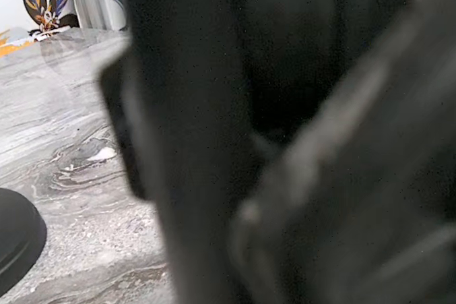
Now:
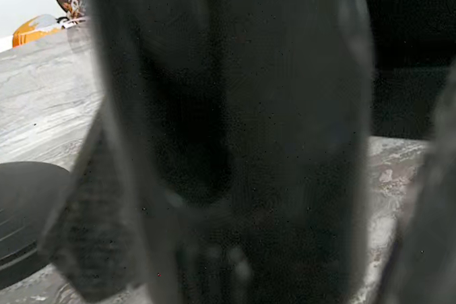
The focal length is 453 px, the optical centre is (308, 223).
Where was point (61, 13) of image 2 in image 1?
[33, 26]
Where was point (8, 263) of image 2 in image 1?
out of view
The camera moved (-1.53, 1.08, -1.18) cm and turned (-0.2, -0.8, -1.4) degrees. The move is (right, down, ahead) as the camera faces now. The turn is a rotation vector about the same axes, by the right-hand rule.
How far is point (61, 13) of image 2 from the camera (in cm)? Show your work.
Same point in image 1: (33, 26)
Lens distortion: small, but non-square pixels can throw off triangulation
Depth ≈ 67.1 cm
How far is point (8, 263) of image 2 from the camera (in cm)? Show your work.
Same point in image 1: out of view, so can't triangulate
Depth ≈ 23.4 cm
